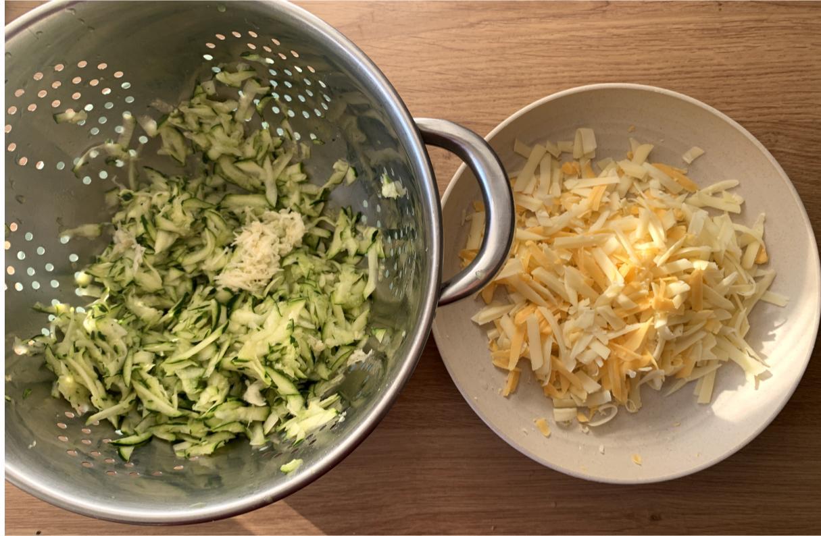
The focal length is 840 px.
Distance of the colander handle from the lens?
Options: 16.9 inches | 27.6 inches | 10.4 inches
16.9 inches
